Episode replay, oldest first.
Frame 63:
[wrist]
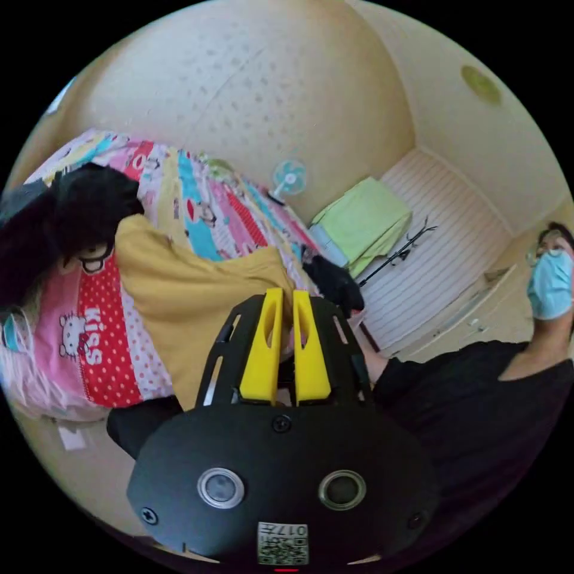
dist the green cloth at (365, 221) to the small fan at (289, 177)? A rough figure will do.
approx. 1.2 m
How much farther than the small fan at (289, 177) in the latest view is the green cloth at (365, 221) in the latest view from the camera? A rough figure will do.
approx. 0.6 m
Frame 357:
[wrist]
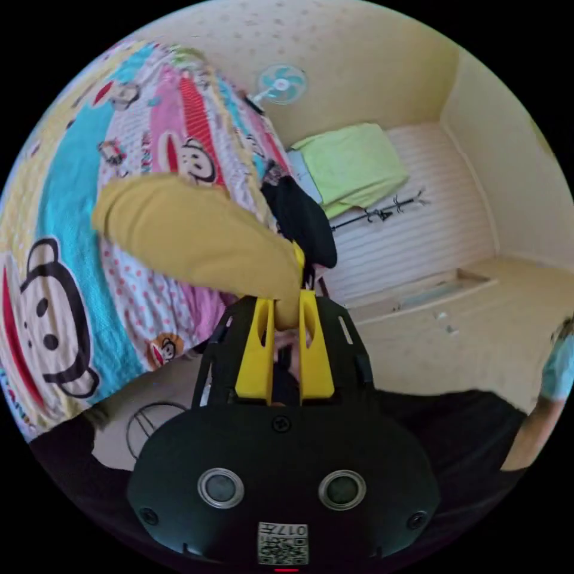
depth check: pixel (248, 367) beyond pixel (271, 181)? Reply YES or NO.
NO
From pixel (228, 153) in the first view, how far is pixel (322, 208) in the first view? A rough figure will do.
approx. 1.5 m
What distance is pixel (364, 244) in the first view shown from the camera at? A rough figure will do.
approx. 2.0 m
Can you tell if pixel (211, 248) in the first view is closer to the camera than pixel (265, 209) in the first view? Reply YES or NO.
YES
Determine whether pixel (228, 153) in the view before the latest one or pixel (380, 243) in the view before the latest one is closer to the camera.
pixel (228, 153) in the view before the latest one
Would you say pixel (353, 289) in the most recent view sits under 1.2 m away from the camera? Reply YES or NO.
NO
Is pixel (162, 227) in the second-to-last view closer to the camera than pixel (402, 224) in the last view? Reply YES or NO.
YES
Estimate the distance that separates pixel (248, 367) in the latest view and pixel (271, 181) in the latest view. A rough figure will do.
approx. 0.7 m
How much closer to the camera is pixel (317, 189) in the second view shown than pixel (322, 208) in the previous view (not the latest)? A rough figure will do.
0.6 m
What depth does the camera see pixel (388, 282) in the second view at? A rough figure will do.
approx. 2.0 m
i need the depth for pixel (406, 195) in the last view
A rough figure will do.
approx. 1.5 m
